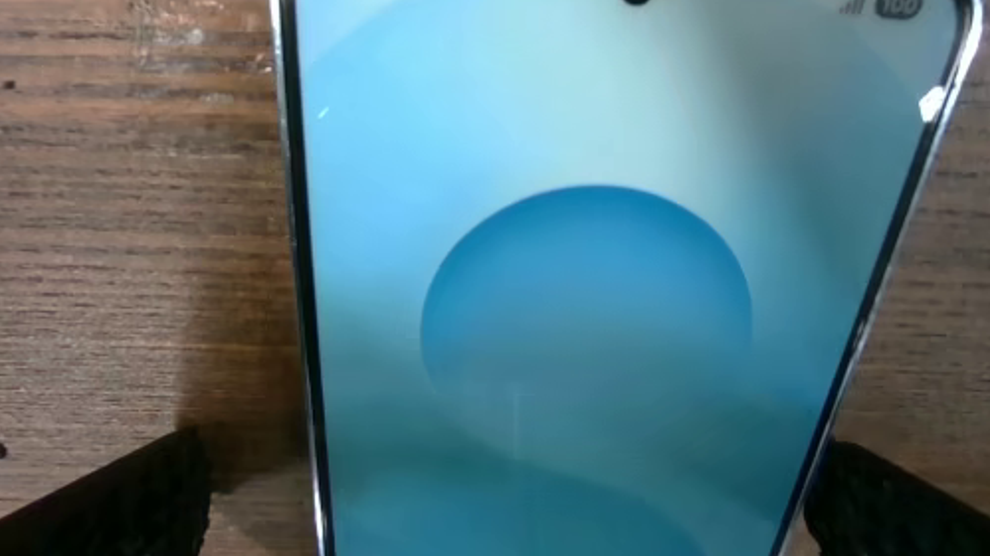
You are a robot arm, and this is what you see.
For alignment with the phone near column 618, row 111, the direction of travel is right.
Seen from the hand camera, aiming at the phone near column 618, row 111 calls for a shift up.
